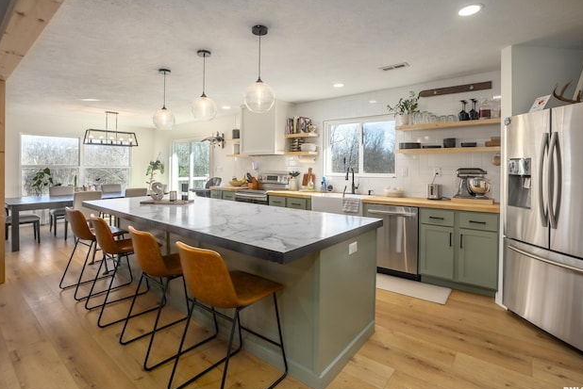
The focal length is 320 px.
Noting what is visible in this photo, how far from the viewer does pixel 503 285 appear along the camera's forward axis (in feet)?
9.50

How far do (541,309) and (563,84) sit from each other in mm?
2080

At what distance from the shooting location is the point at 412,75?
3785 millimetres

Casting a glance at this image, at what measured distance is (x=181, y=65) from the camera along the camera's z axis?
3481mm

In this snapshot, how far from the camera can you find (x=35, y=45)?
9.78 feet

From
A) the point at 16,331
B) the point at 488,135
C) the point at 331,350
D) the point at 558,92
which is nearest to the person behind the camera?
the point at 331,350

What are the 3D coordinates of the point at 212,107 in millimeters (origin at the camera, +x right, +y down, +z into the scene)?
(-763, -841, 3125)

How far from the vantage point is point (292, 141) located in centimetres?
530

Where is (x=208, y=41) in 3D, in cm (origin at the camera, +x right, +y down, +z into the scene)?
(-74, -135, 284)

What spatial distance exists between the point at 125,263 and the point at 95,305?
82 centimetres

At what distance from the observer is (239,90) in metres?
4.57

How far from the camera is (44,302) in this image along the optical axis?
9.70ft

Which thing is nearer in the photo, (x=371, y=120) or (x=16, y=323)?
(x=16, y=323)

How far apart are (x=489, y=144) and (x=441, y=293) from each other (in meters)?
1.70

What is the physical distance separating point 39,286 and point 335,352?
3.20m

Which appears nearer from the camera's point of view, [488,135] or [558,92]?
[558,92]

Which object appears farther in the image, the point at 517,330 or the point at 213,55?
the point at 213,55

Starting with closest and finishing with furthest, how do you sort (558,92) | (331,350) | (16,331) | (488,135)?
(331,350)
(16,331)
(558,92)
(488,135)

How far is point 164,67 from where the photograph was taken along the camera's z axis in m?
3.56

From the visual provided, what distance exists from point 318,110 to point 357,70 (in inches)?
64.0

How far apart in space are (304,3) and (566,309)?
2.82 m

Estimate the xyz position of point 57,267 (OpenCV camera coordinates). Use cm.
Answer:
(-290, 91, 398)

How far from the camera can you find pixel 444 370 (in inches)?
79.3
